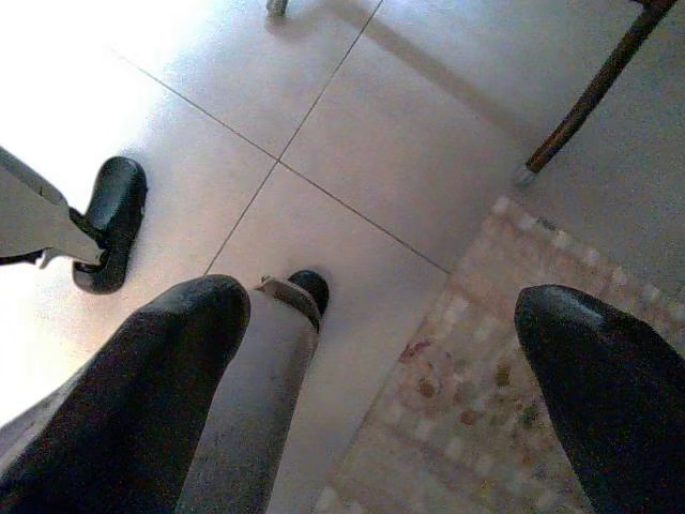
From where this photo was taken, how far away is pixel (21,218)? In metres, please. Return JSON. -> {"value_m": 0.378}
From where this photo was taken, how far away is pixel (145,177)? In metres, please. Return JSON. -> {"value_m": 0.602}
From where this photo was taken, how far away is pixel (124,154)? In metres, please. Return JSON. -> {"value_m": 0.601}
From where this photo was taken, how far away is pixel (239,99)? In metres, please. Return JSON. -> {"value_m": 0.592}
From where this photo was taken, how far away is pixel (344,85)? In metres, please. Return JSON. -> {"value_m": 0.588}
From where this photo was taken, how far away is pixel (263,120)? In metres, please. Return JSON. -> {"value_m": 0.594}
